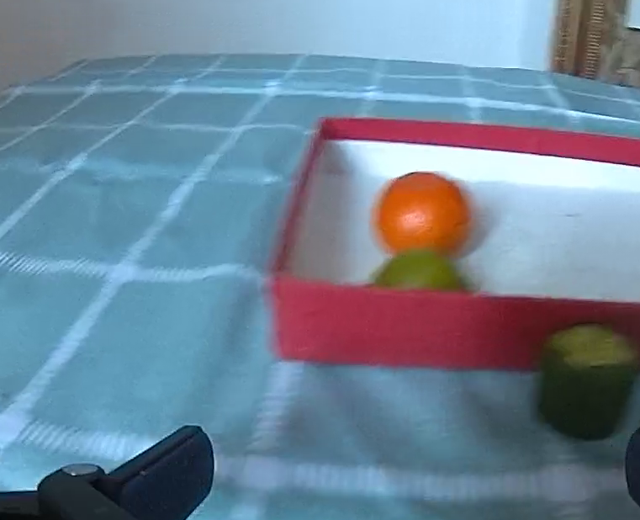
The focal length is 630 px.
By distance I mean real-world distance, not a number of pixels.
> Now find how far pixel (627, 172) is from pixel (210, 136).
approx. 28 cm
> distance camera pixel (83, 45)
approx. 86 cm
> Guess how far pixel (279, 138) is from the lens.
approx. 44 cm
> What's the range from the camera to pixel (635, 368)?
approx. 17 cm
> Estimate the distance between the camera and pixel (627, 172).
approx. 36 cm
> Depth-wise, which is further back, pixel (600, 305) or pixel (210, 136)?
pixel (210, 136)
